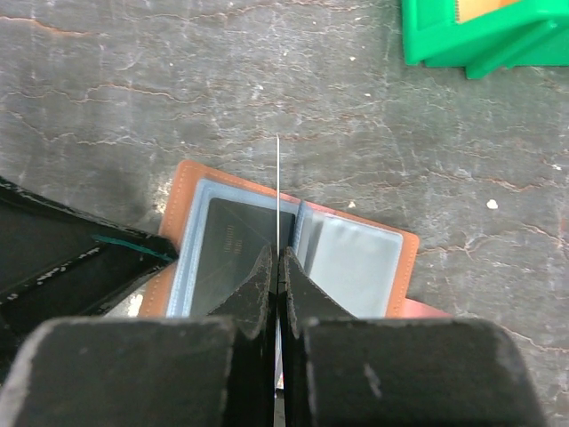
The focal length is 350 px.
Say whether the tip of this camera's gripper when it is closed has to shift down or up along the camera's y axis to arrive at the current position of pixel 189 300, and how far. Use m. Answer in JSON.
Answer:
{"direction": "down", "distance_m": 0.034}

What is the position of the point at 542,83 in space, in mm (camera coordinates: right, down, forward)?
(182, -92, 242)

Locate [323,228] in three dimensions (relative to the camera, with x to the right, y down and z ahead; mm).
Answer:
(25, 8, 221)

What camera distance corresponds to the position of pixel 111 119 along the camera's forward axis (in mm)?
213

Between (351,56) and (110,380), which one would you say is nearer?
(110,380)

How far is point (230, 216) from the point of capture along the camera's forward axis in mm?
214

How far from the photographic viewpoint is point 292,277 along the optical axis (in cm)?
10.8

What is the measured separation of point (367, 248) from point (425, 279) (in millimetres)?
45

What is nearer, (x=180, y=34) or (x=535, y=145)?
(x=180, y=34)

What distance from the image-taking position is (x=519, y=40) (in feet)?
0.592

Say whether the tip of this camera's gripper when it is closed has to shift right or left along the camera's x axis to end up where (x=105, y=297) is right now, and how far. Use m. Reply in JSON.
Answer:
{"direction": "left", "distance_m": 0.073}

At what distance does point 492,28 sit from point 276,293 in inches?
6.83

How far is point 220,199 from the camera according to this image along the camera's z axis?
0.701 ft

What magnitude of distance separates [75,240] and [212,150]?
0.102 metres

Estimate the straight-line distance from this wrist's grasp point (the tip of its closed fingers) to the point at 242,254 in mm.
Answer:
69

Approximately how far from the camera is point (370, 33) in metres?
0.231

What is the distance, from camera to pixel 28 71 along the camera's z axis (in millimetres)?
209

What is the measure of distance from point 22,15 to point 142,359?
0.874ft

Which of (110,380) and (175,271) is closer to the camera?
(110,380)

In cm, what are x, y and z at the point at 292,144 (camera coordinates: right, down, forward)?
(0.6, -4.5, 22.4)

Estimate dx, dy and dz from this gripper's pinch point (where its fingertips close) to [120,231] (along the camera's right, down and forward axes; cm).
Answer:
(-7.1, -1.0, 0.7)

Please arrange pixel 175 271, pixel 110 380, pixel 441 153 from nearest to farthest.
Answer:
pixel 110 380
pixel 175 271
pixel 441 153

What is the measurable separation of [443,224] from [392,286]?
0.176 ft

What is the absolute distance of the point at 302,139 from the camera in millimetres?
224

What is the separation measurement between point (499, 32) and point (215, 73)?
15.9 centimetres

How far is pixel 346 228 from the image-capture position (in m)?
0.224

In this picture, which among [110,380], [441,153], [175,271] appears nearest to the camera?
[110,380]
